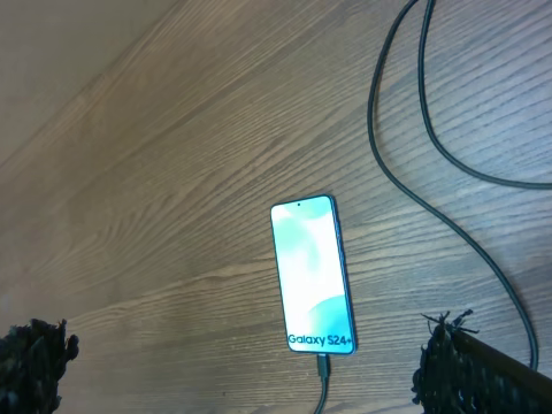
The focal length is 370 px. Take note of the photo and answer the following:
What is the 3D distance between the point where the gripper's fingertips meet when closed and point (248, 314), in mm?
356

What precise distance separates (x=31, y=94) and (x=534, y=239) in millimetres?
732

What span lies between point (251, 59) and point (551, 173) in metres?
0.320

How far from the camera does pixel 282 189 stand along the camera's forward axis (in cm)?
41.9

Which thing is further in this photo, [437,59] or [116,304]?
[116,304]

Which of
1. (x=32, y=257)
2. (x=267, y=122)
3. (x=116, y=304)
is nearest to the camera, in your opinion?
(x=267, y=122)

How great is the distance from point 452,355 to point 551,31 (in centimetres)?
32.1

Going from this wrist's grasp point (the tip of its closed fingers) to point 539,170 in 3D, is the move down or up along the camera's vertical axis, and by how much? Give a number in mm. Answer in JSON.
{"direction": "up", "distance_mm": 63}

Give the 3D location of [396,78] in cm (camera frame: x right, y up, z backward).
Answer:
(11.2, 12.1, -35.9)

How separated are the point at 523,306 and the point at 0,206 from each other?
95.9 cm

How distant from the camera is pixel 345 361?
376 millimetres

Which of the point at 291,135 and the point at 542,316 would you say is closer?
the point at 542,316

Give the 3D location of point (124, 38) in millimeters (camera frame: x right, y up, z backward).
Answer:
(-233, 259, -554)

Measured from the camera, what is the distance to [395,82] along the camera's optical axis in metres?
0.359

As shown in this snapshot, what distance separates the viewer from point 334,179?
0.388 m

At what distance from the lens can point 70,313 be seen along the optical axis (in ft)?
2.078

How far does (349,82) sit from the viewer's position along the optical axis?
0.383 metres

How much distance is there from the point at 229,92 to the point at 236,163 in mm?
92

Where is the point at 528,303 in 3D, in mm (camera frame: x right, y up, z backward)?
(195, -75, -304)

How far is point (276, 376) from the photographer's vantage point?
0.416 meters

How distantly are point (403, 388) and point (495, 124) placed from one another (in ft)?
0.798

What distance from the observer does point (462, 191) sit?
32.8 centimetres

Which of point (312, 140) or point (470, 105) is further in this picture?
point (312, 140)

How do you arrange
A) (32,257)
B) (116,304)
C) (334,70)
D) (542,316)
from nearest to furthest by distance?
(542,316) < (334,70) < (116,304) < (32,257)

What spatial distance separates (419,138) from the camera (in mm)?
347

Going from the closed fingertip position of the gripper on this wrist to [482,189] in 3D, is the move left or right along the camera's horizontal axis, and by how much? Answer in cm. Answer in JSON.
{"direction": "right", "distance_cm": 17.8}

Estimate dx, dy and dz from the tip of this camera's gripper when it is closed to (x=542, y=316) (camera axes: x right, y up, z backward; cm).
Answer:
(21.0, -4.9, -20.4)
